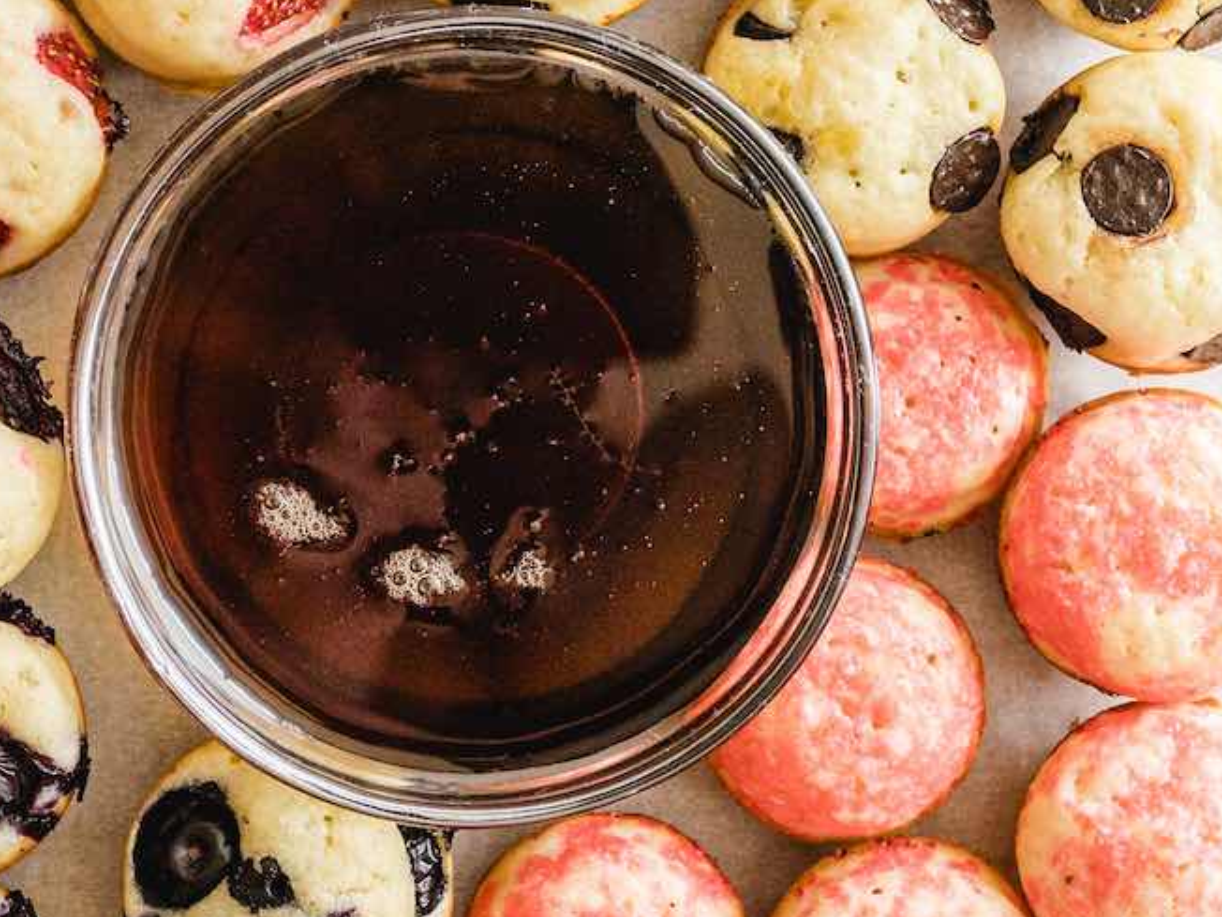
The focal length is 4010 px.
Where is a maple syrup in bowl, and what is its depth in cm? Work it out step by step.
Pixel: (471, 417)
Edges: (463, 822), (478, 12)
Size in the image = √((478 − 463)² + (822 − 12)²) = 810 px
Physical size ≈ 10.9 cm
Depth = focal length × physical size / size in the image = 4010 × 10.9 / 810 = 54.0 cm
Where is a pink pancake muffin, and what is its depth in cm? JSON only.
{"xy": [1172, 852], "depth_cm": 58.1}
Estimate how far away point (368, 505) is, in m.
0.538
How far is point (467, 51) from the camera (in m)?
0.540
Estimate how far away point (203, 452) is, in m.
0.546
